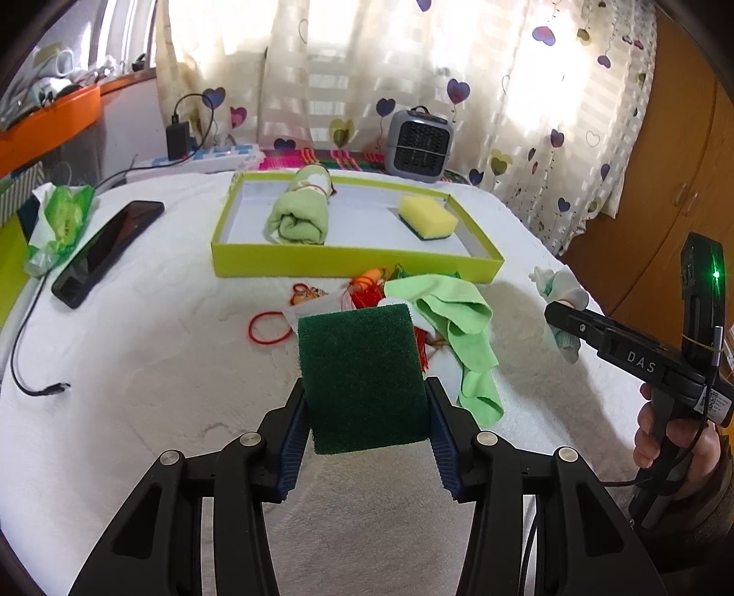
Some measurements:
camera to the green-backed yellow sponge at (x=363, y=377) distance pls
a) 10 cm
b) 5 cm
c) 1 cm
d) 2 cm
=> a)
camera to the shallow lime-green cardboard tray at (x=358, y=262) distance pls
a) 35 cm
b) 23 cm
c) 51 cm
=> b)
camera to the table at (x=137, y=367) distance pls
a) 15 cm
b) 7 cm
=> a)
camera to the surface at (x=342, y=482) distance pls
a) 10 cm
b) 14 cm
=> b)
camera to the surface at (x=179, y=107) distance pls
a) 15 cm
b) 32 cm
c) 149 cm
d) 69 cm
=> b)
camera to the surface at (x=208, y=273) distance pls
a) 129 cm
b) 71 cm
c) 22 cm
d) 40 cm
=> c)
